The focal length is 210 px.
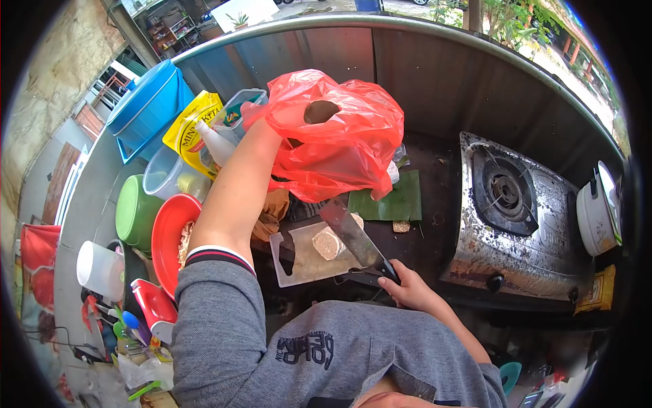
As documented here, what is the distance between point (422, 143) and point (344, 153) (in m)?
0.35

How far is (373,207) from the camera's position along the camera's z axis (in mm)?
520

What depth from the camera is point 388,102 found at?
1.113 feet

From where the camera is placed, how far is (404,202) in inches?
19.67

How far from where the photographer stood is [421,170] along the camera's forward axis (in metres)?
0.55

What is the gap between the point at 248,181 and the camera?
25.9 cm

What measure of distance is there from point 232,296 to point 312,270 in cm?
32.8

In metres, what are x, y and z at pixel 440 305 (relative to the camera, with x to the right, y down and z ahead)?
(0.216, 0.171, 0.292)

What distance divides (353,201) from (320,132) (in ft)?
1.06

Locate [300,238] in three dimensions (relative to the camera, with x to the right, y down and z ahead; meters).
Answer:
(-0.045, 0.076, 0.532)

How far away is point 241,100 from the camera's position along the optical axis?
0.56 meters

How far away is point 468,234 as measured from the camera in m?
0.33

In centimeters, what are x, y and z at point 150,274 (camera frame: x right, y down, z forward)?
(-74.1, 29.4, 67.0)

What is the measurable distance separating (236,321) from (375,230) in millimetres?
403

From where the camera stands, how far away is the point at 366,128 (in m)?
0.25

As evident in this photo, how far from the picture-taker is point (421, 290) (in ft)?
1.02

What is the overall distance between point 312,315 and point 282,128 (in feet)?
0.83

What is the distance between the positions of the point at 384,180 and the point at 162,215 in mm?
693
